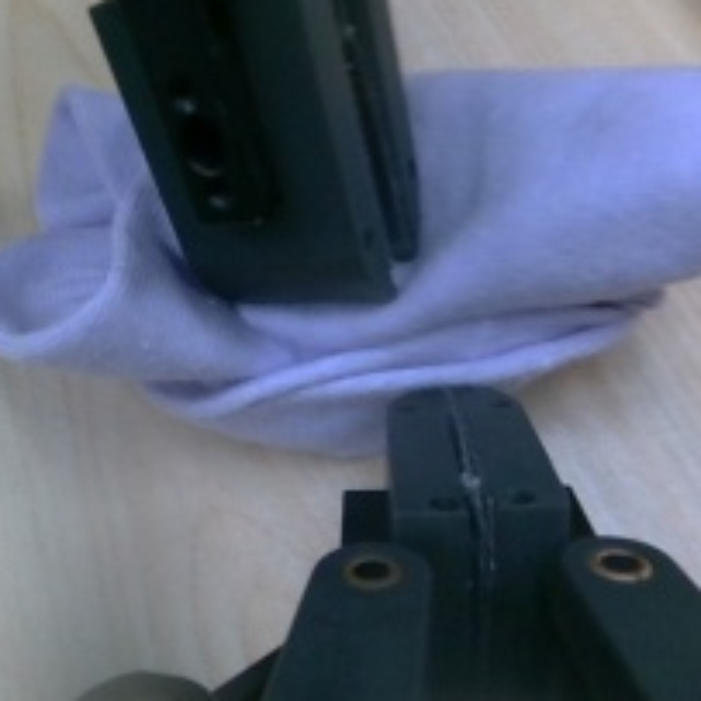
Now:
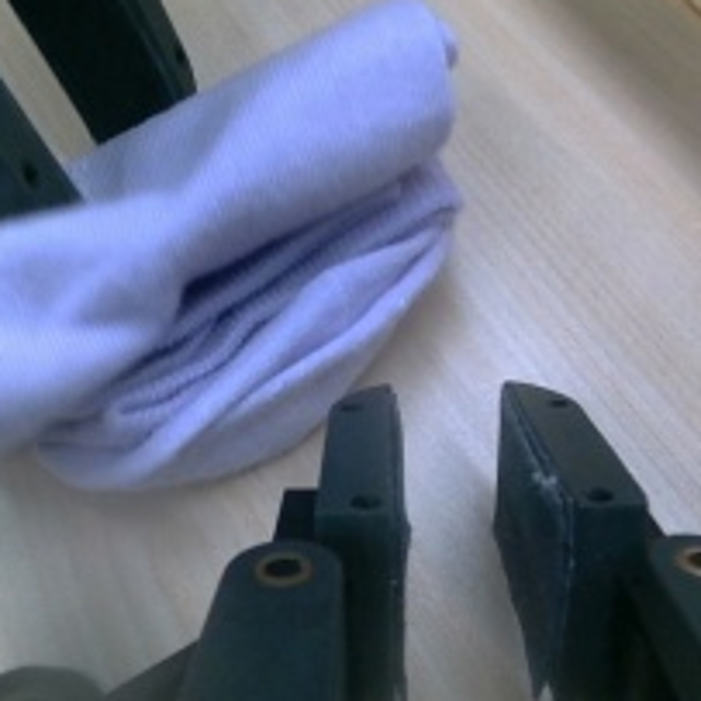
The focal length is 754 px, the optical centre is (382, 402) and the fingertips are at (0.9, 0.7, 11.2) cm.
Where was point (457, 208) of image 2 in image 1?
[650, 303]
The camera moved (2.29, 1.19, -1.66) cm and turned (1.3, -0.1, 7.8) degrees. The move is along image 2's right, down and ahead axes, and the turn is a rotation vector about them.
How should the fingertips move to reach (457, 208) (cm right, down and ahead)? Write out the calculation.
In image 1: (650, 303)
Lens distortion: small
Without the rotation = (650, 303) rotated by (-1.3, 0.1, -7.8) degrees = (636, 285)
Shift in x = 636 - 457 = 179 px
Pixels from centre = 636 - 382 = 254 px
Depth = (focal length * move right - pixels from centre * move ahead) / shift = (754 * 2.29 - 254 * (-1.66)) / 179 = (1726.66 - (-421.64)) / 179 = 2148.3 / 179 = 12.0 cm
Right of the camera = (x - centre x) * depth / focal length = (457 - 382) * 12.0 / 754 = 1.2 cm
Down from the camera = (y - centre y) * depth / focal length = (208 - 402) * 12.0 / 754 = -3.1 cm
Offset = (right, down, depth) - fingertips = (1.2, -3.1, 12.0) - (0.9, 0.7, 11.2) = (0.3, -3.8, 0.8) cm
Would closing now pinch that exact spot? no
